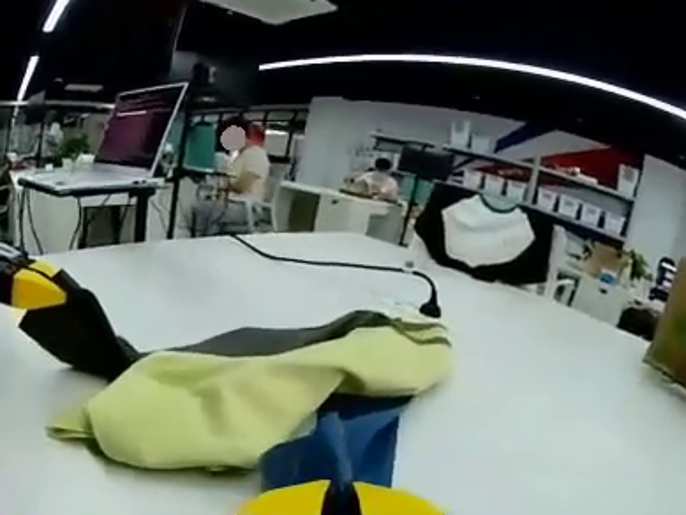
Looking at this photo, what's the depth of point (556, 277)?
a: 210.4 centimetres b: 67.1 centimetres c: 98.3 centimetres d: 143.8 centimetres
-> a: 210.4 centimetres
Determine whether point (178, 286) is located at a distance greater than 20 centimetres from the camera.
a: Yes b: No
-> a: Yes
Tell me how far it is between point (120, 468) and point (228, 298).
a: 85.1 centimetres b: 138.3 centimetres c: 32.2 centimetres d: 52.3 centimetres
-> c: 32.2 centimetres
What's the z-distance of point (228, 298) from the camera?
a: 48.4 centimetres b: 105.4 centimetres c: 22.3 centimetres
-> a: 48.4 centimetres
